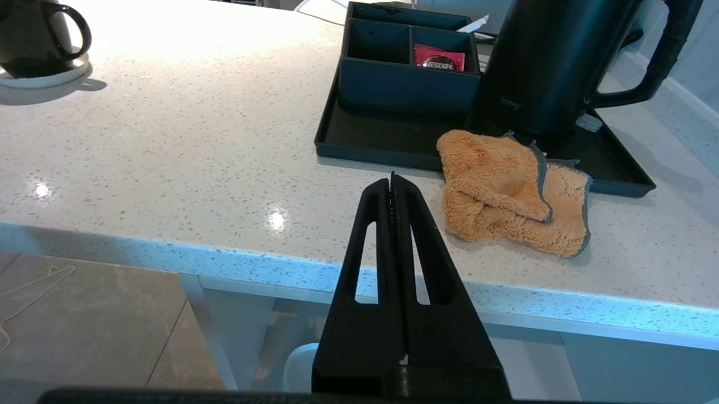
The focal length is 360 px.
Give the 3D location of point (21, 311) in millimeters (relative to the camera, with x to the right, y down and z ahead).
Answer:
(-1043, 328, 1085)

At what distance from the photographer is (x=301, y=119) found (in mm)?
399

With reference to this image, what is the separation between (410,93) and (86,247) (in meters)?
0.343

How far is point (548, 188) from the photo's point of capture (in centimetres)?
30.0

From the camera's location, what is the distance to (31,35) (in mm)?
375

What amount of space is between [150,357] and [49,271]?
50.9 centimetres

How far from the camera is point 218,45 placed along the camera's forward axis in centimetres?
53.3

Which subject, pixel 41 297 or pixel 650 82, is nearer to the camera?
pixel 650 82

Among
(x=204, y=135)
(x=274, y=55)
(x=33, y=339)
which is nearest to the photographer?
(x=204, y=135)

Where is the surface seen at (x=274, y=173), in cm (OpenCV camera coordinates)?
(-7.7, -2.9, 32.7)

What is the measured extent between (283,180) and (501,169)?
189 millimetres

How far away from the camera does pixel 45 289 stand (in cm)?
113.4

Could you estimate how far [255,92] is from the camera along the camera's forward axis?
1.428 feet

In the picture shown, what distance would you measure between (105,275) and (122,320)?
0.203m

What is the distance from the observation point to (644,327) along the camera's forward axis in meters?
0.280

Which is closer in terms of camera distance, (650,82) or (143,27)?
(650,82)

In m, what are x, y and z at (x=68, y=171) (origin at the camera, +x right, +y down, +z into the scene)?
(-0.254, -0.030, 0.307)

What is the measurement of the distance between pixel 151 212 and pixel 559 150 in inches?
16.40

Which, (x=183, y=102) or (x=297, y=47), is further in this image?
(x=297, y=47)

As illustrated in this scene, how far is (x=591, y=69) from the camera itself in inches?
14.61

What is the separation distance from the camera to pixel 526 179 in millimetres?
297

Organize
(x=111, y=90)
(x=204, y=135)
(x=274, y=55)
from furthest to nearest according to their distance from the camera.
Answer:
(x=274, y=55)
(x=111, y=90)
(x=204, y=135)

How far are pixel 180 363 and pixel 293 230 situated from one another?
3.207 ft
